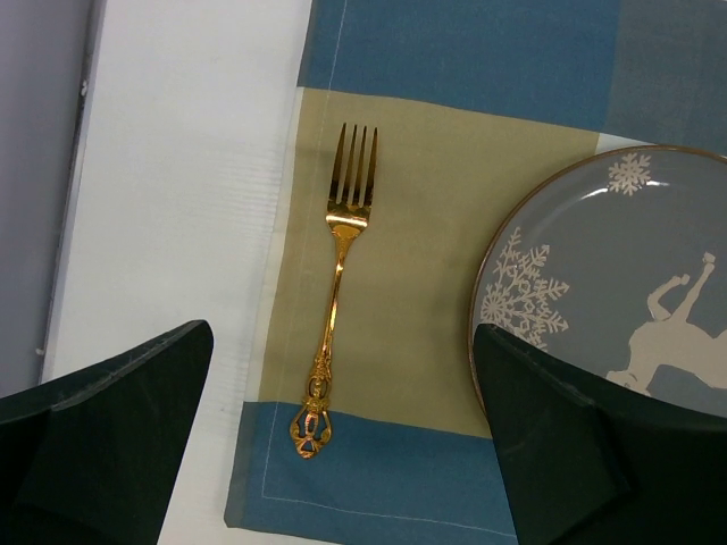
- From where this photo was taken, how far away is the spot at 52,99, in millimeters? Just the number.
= 289
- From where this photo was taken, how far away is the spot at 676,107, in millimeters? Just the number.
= 261
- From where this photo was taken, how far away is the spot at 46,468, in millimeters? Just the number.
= 72
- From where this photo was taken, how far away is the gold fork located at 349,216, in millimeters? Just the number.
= 267
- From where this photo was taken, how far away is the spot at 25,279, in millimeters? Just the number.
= 294
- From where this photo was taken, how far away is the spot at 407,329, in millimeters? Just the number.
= 271
